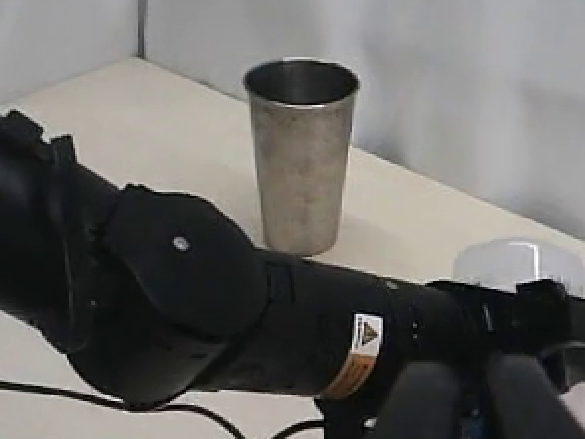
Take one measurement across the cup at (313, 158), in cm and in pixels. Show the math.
Physical span ≈ 7.2 cm
Edge pixels: (255, 158), (346, 158)
Span in pixels = 346 − 255 = 91 px
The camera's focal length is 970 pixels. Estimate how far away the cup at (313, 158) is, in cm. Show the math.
Distance = focal length × physical span ÷ span in pixels = 970 × 7.2 ÷ 91 = 76.7 cm
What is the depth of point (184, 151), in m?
0.956
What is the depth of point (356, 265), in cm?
82.2
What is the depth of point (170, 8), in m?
1.064
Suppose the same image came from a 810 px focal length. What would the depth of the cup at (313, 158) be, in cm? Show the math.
Distance = focal length × physical span ÷ span in pixels = 810 × 7.2 ÷ 91 = 64.1 cm
